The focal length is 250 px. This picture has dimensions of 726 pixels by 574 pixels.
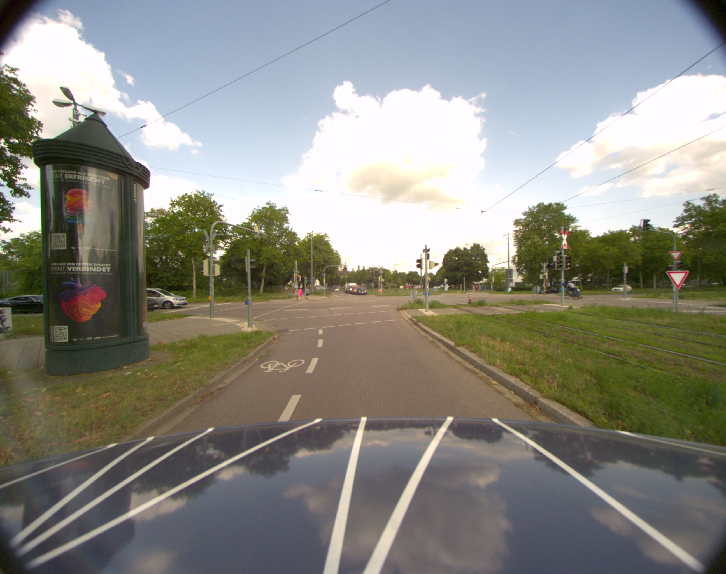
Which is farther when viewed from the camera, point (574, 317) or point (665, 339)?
point (574, 317)

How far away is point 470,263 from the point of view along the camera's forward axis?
6746cm

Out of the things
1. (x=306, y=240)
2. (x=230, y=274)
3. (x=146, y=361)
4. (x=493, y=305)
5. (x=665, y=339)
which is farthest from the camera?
(x=306, y=240)

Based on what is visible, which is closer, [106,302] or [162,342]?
[106,302]

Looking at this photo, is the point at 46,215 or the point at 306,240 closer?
the point at 46,215

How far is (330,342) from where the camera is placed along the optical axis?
7866mm

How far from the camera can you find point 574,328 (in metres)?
9.37

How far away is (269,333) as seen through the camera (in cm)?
982

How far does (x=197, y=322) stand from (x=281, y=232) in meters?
29.2

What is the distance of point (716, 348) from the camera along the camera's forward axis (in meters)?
6.35

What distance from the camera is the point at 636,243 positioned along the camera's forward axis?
2711 inches

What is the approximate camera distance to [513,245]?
5851 cm

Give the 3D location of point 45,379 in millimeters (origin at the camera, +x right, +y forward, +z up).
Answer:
(-5887, 4702, -1645)

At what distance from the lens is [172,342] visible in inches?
344

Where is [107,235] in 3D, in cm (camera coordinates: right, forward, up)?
(-513, 509, 108)

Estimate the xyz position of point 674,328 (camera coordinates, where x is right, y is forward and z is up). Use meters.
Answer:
(10.70, 8.80, -1.33)

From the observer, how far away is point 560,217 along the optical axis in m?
49.7

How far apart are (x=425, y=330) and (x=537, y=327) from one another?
4329mm

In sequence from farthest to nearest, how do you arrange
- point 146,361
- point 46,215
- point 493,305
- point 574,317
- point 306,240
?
point 306,240
point 493,305
point 574,317
point 146,361
point 46,215

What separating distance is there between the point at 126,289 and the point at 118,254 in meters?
0.73

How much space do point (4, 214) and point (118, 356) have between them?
12.7 metres

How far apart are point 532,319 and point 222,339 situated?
12431 millimetres

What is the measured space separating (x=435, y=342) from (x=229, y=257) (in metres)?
46.3
